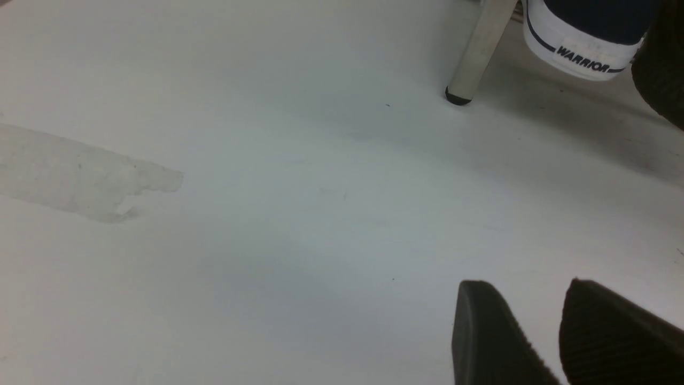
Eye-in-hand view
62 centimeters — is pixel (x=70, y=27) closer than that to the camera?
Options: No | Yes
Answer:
Yes
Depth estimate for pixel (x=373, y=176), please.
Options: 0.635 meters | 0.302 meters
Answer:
0.302 meters
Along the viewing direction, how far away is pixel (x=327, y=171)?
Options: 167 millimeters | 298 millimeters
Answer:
298 millimeters
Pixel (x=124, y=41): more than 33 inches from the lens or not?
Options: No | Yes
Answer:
No
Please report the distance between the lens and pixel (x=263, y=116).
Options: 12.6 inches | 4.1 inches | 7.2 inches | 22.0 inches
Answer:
12.6 inches
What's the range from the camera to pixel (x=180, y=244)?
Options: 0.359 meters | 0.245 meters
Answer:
0.245 meters
